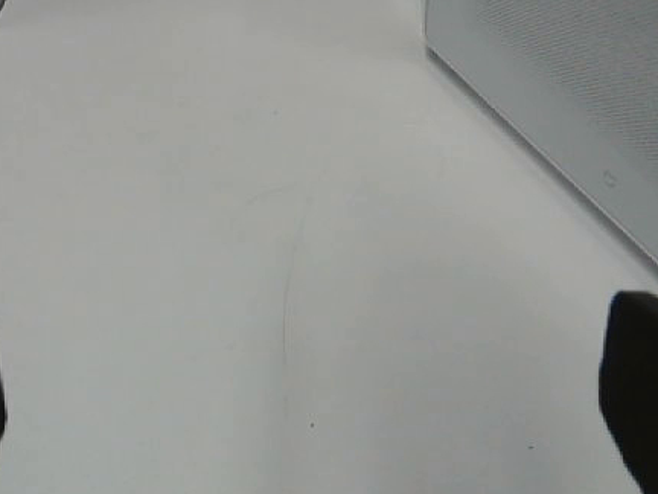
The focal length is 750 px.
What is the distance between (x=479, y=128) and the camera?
1.644ft

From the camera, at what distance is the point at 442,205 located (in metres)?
0.464

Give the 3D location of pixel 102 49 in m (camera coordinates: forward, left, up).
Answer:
(0.570, 0.176, 0.153)

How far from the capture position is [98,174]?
49.2 cm

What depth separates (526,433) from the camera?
37.9 cm

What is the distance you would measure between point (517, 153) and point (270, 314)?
19.4 cm

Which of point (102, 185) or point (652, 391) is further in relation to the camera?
point (102, 185)

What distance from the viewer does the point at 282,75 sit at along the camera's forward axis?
1.780ft

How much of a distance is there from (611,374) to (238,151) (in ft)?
1.306

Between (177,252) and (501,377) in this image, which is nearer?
(501,377)

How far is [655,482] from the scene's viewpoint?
0.371ft

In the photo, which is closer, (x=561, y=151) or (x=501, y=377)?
(x=501, y=377)

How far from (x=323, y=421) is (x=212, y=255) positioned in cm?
12.3

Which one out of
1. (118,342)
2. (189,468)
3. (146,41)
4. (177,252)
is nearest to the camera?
(189,468)

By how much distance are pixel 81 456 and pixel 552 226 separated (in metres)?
0.288

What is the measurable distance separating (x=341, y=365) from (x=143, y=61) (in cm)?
29.5

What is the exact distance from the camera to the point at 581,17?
15.25 inches

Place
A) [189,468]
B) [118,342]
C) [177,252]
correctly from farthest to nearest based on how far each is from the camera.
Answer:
[177,252] > [118,342] > [189,468]

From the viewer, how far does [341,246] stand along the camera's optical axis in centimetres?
44.9

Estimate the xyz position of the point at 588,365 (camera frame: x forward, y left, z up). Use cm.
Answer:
(39.8, -13.2, -6.0)

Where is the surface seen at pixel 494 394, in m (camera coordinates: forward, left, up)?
(0.391, -0.083, -0.073)

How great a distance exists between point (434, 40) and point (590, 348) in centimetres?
24.3

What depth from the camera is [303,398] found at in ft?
1.291
